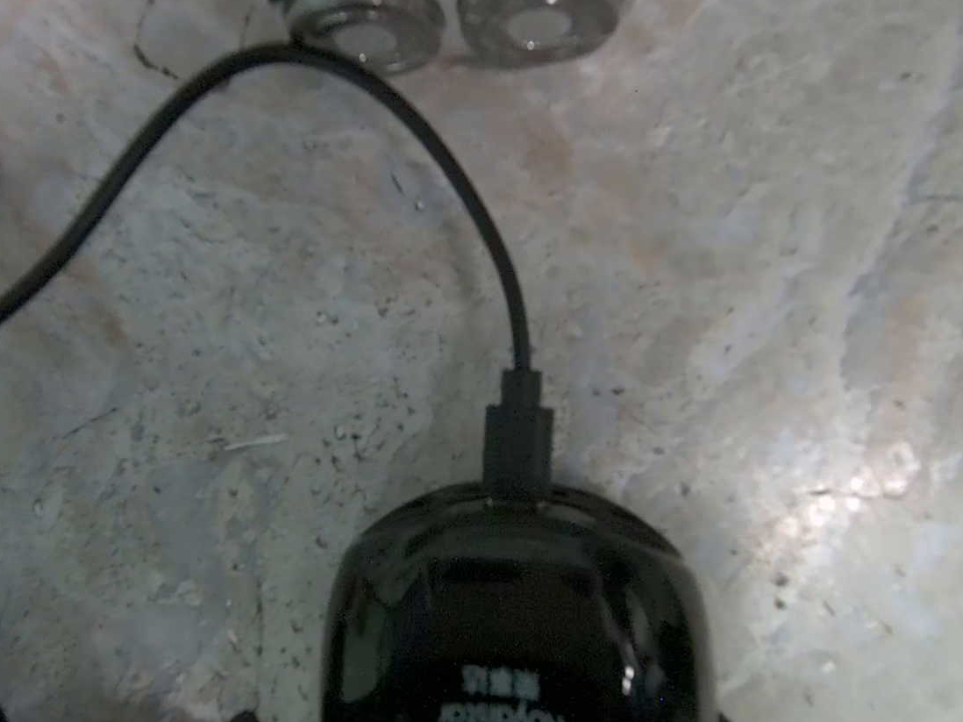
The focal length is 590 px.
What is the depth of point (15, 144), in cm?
10.7
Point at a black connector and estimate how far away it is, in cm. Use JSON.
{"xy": [517, 436], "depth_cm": 8.8}
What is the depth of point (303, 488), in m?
0.106
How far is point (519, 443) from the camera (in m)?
0.088
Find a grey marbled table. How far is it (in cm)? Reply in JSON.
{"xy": [919, 317], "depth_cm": 9.0}
